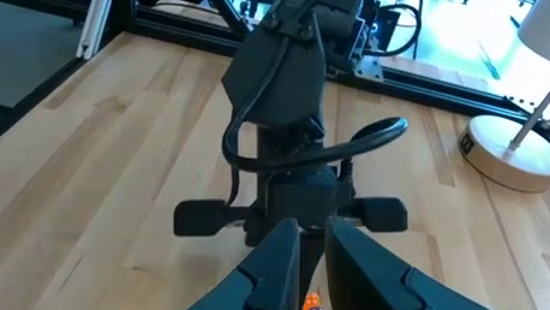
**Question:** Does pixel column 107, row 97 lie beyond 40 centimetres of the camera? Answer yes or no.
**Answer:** Yes

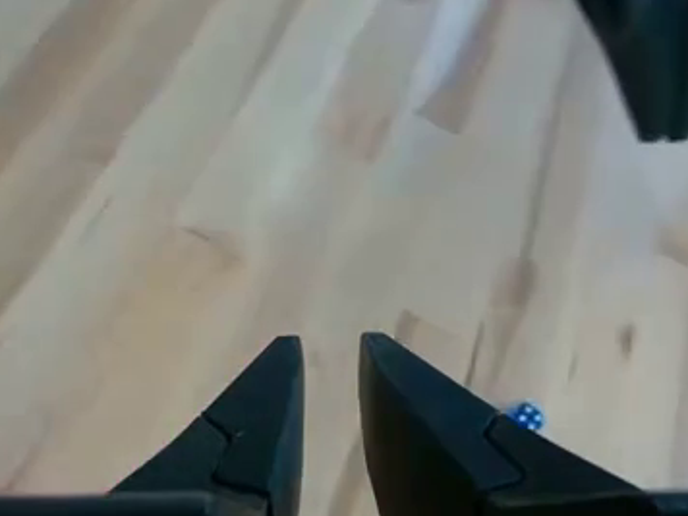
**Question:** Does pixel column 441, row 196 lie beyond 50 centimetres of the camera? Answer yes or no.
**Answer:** No

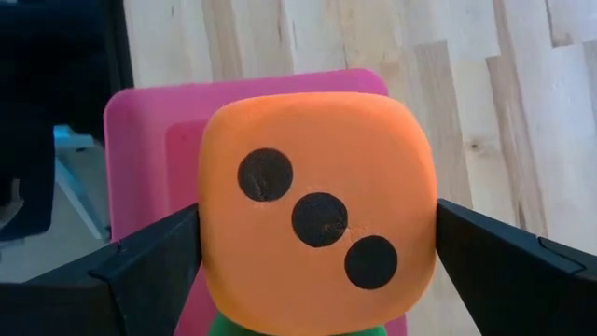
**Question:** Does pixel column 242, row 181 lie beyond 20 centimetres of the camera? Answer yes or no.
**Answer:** No

